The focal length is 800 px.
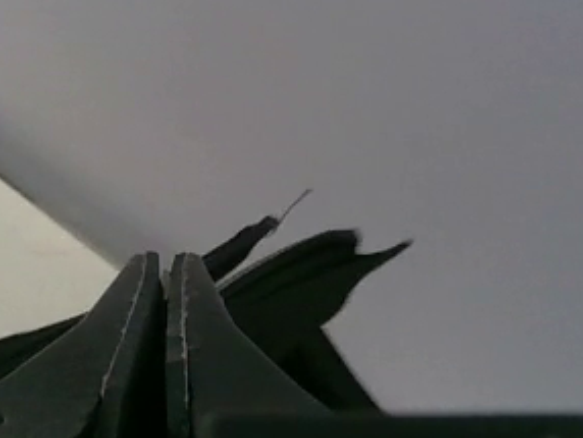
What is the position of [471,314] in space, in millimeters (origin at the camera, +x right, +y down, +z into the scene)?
(64, 34, 298)

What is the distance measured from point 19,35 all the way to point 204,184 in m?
0.104

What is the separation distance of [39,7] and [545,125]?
0.201m

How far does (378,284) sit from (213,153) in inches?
3.21

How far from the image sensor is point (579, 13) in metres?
0.213

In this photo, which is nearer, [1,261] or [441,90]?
[441,90]

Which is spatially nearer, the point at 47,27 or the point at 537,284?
the point at 537,284

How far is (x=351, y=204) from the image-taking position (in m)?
0.294

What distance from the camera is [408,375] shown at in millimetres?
338

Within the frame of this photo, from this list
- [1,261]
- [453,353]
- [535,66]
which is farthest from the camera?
[1,261]

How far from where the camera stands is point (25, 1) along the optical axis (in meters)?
0.317

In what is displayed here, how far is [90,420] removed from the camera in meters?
0.076

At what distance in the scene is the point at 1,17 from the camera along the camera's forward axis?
13.02 inches

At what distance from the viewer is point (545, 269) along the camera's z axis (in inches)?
10.61

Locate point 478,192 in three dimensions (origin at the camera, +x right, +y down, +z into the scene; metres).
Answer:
(0.059, -0.009, 0.264)

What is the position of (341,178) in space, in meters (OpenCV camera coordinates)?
(0.017, -0.015, 0.289)

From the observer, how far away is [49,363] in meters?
0.092

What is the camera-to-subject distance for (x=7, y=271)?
1.208 ft

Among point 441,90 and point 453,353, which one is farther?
point 453,353

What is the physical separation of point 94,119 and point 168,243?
6.8cm

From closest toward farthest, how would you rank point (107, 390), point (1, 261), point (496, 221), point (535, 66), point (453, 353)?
point (107, 390), point (535, 66), point (496, 221), point (453, 353), point (1, 261)

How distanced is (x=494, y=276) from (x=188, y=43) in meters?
0.135

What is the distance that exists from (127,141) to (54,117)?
0.144 ft
